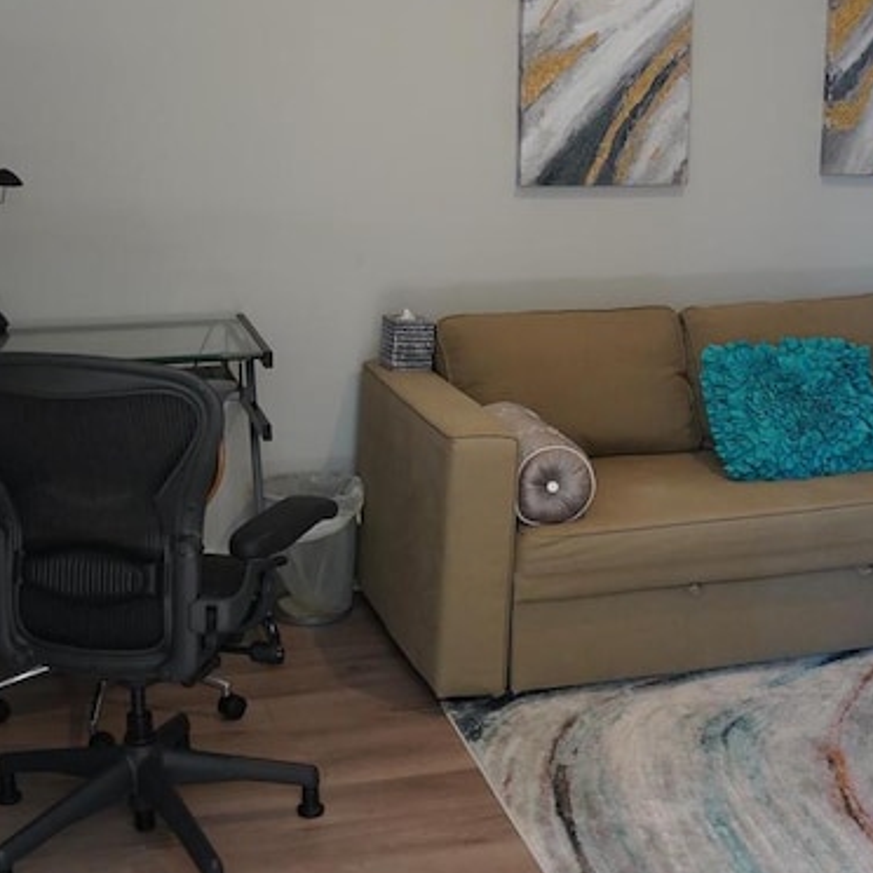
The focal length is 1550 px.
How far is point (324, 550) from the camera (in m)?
4.121
